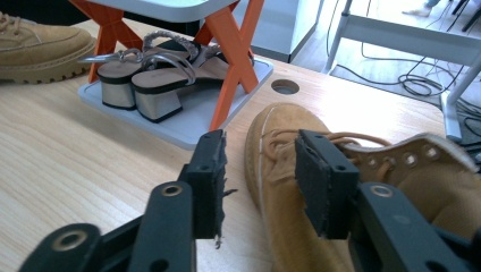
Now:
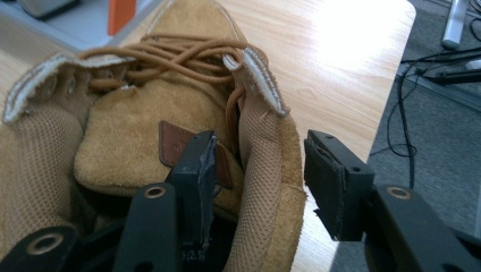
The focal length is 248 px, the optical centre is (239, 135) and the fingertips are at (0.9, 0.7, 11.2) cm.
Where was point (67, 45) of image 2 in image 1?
[174, 140]
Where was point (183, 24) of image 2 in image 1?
[291, 123]
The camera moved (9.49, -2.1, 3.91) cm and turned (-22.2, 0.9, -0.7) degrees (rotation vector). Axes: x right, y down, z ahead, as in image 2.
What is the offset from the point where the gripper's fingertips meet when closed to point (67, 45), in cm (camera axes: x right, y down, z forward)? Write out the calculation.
In image 1: (174, 140)
Lens distortion: small
With the camera's turn undone = (174, 140) rotated by (22.2, -0.9, 0.7) degrees = (165, 38)
Shift in x = 165 − 67 = 98 px
Pixels from centre = 165 − 239 = -74 px
Depth = (focal length × move right − pixels from centre × move ahead) / shift = (248 × 9.49 − (-74) × 3.91) / 98 = (2353.52 − (-289.34)) / 98 = 2642.86 / 98 = 27.0 cm
Right of the camera ≈ -19.1 cm
Down from the camera ≈ -9.9 cm
From the fingertips = (right, down, depth) − fingertips = (-19.1, -9.9, 27.0) − (0.9, 0.7, 11.2) = (-20.0, -10.6, 15.8) cm
Would the fingertips close on that exact spot? no
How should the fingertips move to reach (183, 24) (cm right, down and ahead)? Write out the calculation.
In image 1: (291, 123)
Lens distortion: small
With the camera's turn undone = (291, 123) rotated by (22.2, -0.9, 0.7) degrees = (293, 20)
Shift in x = 293 − 183 = 110 px
Pixels from centre = 293 − 239 = 54 px
Depth = (focal length × move right − pixels from centre × move ahead) / shift = (248 × 9.49 − 54 × 3.91) / 110 = (2353.52 − 211.14) / 110 = 2142.38 / 110 = 19.5 cm
Right of the camera = (x − centre x) × depth / focal length = (183 − 239) × 19.5 / 248 = -4.4 cm
Down from the camera = (y − centre y) × depth / focal length = (24 − 135) × 19.5 / 248 = -8.7 cm
From the fingertips = (right, down, depth) − fingertips = (-4.4, -8.7, 19.5) − (0.9, 0.7, 11.2) = (-5.3, -9.4, 8.3) cm
Would the fingertips close on that exact spot? no
